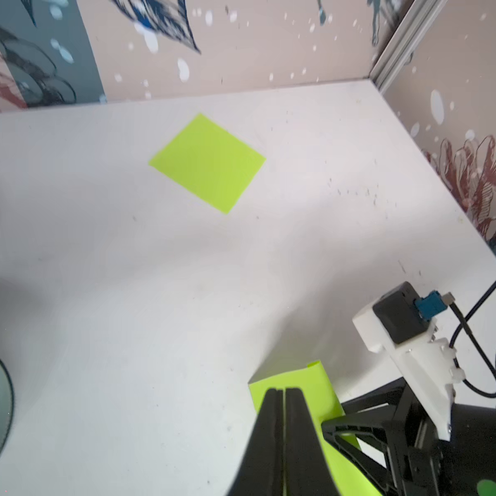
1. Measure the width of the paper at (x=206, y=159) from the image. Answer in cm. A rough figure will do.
12 cm
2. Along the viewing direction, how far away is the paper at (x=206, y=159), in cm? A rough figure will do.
39 cm
